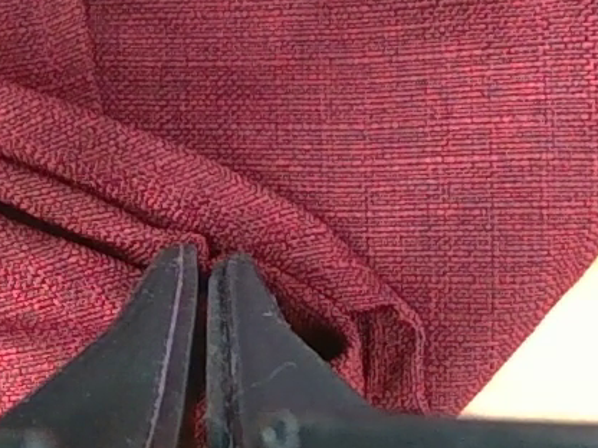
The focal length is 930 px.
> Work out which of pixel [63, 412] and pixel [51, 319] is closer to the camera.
pixel [63, 412]
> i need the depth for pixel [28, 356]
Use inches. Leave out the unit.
6.0
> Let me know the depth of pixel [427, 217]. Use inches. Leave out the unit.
6.3
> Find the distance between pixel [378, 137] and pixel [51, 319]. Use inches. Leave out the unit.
2.5
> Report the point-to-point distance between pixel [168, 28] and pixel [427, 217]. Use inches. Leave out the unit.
2.2
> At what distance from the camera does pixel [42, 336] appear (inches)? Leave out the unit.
6.0
